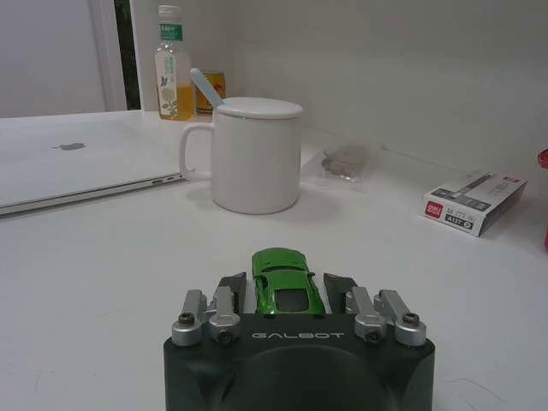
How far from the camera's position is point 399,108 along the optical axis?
1.716ft

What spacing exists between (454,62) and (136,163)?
0.435 m

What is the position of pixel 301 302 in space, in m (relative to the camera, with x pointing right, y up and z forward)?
(0.018, -0.052, 0.184)

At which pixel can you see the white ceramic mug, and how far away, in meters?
(254, 154), 0.296 meters

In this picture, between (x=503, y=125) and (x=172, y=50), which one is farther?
(x=172, y=50)

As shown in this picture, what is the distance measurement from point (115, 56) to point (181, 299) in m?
2.182

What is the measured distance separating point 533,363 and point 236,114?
26.0 centimetres

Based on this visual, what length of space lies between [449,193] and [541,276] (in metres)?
0.108

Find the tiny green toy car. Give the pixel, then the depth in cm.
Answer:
(286, 281), 19.7 cm

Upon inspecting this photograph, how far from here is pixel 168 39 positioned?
2.046ft

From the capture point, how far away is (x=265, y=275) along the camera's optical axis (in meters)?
0.203

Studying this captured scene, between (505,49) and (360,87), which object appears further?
(360,87)

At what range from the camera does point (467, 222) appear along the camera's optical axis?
30.6cm

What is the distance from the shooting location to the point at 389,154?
0.535 m

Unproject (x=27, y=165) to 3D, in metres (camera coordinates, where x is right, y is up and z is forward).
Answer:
(-0.283, 0.050, 0.388)

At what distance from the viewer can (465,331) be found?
19.9 centimetres

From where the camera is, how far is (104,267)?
0.770ft

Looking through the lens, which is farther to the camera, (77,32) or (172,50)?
(77,32)

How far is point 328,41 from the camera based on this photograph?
60.1 cm
